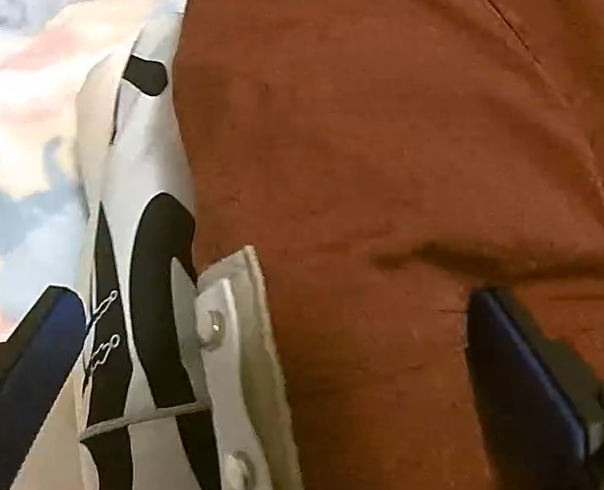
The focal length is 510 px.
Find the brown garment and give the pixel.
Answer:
(440,151)

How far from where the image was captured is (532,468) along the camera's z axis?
0.083 metres

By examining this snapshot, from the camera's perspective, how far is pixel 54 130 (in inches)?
16.51

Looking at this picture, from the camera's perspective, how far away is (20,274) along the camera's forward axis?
346 mm

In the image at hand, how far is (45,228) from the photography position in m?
0.371

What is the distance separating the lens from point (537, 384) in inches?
3.32

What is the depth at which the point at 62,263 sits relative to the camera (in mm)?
360

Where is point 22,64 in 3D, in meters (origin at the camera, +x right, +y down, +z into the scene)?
(-0.292, -0.177, 0.449)

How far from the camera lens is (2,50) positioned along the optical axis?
0.452m

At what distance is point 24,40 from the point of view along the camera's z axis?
0.467 metres
